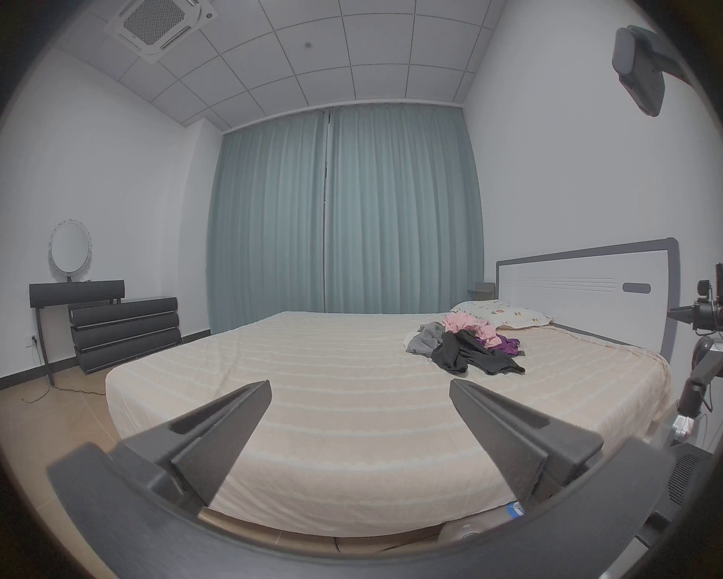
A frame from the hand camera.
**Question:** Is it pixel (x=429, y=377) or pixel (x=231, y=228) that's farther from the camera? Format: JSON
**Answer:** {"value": "pixel (x=231, y=228)"}

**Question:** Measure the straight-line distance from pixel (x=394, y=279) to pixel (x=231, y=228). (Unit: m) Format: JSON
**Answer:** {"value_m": 2.0}

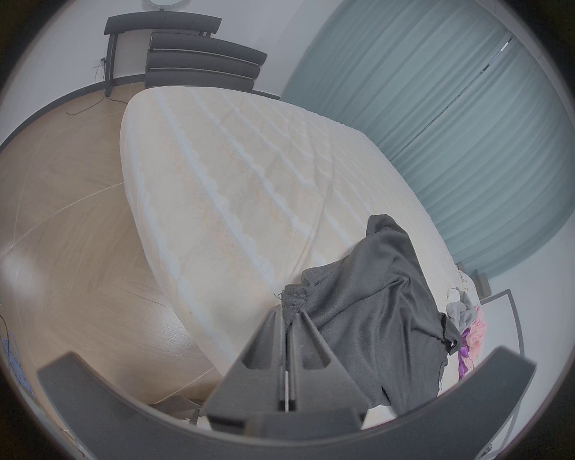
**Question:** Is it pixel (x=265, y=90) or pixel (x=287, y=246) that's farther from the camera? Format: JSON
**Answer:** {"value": "pixel (x=265, y=90)"}

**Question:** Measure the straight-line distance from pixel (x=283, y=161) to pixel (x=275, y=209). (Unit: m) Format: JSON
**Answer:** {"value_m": 0.1}

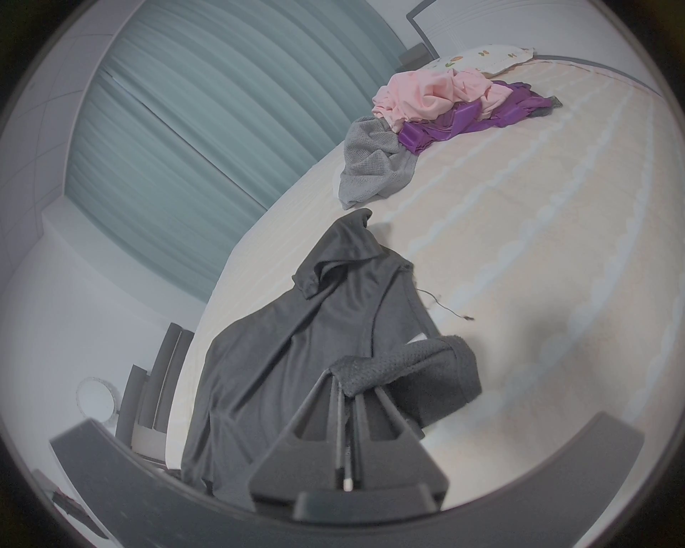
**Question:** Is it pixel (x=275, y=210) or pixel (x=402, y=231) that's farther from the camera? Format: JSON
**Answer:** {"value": "pixel (x=275, y=210)"}

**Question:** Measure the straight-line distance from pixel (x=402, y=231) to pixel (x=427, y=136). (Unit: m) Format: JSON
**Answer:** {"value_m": 0.2}

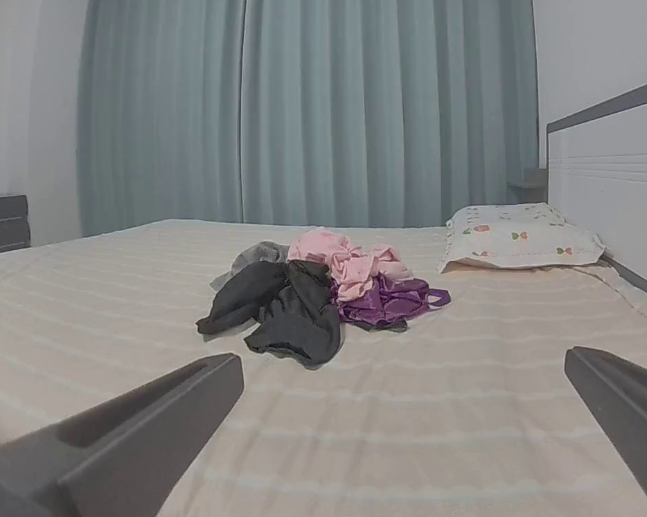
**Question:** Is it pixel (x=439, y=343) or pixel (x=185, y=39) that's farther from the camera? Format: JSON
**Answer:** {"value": "pixel (x=185, y=39)"}

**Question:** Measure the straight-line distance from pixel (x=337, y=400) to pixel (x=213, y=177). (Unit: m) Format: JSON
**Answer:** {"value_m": 2.0}

